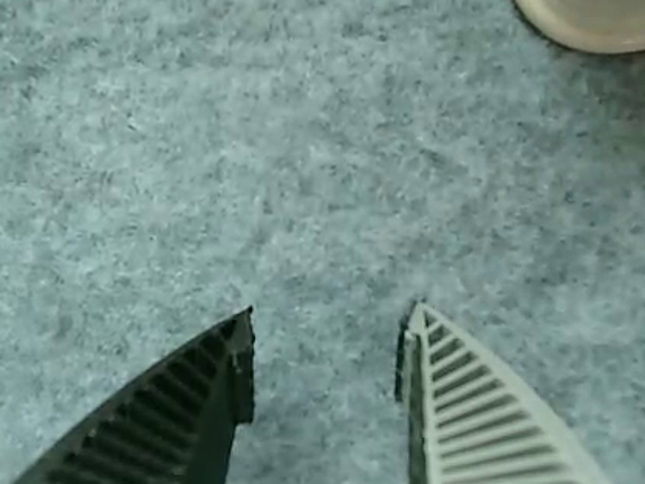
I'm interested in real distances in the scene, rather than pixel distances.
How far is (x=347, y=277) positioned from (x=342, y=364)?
1.6 cm

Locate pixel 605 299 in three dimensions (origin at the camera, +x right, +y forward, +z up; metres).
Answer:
(0.048, 0.122, -0.010)

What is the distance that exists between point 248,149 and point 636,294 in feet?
0.238

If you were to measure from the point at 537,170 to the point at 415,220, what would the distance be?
2.3 centimetres

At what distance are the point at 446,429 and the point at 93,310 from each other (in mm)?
73

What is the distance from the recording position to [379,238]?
0.127 metres

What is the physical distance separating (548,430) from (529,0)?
75 millimetres

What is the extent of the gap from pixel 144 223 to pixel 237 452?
45 millimetres

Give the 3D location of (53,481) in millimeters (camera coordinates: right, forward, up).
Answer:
(-32, 82, -28)

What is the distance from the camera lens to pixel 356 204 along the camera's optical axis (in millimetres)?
127

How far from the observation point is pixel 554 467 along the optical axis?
82 mm

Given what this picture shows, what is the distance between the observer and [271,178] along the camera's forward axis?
12.9cm

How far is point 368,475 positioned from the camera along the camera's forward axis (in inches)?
4.90

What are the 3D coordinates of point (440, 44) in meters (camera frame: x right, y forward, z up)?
(0.021, 0.127, 0.036)

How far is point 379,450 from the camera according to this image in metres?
0.125

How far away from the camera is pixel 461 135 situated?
12.6 cm

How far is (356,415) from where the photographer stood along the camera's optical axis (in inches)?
4.94

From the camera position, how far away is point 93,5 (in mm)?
133
